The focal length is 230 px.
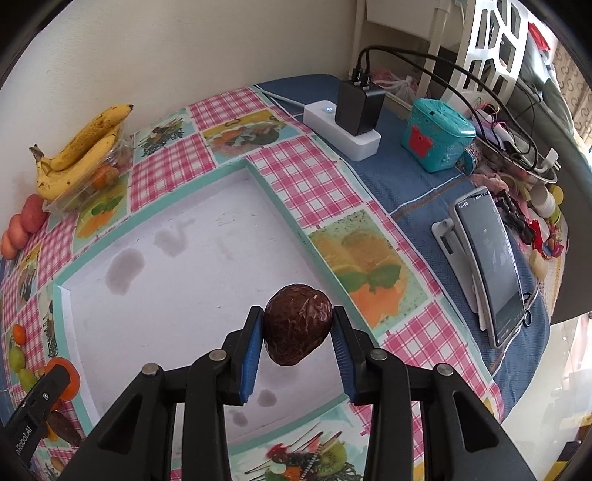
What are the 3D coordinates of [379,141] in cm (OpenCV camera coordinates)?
(10.8, -14.5, 25.2)

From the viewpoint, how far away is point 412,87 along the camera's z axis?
33.7 centimetres

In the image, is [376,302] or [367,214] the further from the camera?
[367,214]

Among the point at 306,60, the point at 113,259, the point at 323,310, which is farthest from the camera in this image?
the point at 306,60

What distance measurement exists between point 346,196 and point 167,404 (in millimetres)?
232

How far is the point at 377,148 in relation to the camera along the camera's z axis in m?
0.265

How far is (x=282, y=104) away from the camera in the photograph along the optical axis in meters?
0.323

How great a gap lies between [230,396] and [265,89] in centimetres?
47.0

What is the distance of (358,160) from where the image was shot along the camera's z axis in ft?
0.849

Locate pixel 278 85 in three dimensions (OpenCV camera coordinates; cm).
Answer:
(-3.4, -34.0, 36.4)

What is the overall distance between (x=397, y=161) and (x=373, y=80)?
281mm

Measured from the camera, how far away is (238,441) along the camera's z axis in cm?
13.3

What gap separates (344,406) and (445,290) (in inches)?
5.68

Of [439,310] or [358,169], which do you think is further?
[358,169]

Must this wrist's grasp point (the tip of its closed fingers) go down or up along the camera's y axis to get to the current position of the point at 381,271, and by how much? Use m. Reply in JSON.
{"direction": "up", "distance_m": 0.021}

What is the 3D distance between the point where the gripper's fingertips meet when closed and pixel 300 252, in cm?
7.9

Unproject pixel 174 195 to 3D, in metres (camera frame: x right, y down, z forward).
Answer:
(-0.122, -0.059, 0.202)

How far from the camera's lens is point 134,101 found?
270 mm

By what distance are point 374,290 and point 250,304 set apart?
0.107 meters

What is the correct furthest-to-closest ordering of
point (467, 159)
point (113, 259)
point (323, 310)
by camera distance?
point (467, 159), point (113, 259), point (323, 310)

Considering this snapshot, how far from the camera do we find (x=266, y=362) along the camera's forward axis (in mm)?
163

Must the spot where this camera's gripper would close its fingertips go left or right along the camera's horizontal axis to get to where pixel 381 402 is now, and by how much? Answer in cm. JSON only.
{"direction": "right", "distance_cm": 2.4}

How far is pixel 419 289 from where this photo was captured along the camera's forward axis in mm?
189

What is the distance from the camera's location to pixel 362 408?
14.6cm

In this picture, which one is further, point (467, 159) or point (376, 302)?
point (467, 159)

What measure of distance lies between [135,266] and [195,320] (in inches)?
3.70

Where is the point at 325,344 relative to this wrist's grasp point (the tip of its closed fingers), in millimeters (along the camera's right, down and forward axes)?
(23, 35, 39)
